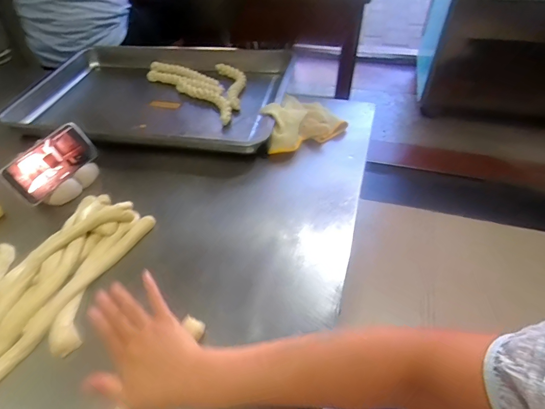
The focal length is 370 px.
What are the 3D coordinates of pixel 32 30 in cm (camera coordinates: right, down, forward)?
(-78.3, -56.8, 114.4)

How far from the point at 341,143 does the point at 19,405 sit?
26.90 inches

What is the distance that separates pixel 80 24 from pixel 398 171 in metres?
1.23

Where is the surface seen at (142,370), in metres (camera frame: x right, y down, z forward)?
(-0.130, 0.166, 0.359)

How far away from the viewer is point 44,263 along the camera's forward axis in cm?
48.0

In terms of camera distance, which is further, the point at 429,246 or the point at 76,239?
the point at 429,246

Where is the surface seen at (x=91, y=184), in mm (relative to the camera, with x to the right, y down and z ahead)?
(-332, -36, 649)

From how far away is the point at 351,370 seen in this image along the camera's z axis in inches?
13.57

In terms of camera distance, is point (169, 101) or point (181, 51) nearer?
point (169, 101)

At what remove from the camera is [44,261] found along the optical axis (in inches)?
18.95

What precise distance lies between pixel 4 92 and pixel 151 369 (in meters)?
1.09

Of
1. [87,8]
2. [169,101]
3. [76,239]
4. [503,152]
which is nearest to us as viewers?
[76,239]

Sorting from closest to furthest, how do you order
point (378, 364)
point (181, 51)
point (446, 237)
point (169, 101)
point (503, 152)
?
point (378, 364) → point (169, 101) → point (181, 51) → point (446, 237) → point (503, 152)

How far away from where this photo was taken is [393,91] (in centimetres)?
217.7

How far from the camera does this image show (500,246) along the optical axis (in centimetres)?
146.0

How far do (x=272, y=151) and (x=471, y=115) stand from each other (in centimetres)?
137.5

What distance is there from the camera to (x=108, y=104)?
1.26 m

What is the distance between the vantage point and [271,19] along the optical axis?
4.077ft

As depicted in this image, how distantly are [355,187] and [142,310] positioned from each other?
0.38 metres

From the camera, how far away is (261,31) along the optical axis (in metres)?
1.34

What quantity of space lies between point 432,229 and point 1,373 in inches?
55.79

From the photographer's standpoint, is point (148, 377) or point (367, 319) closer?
point (148, 377)

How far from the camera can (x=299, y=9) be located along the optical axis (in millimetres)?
1135
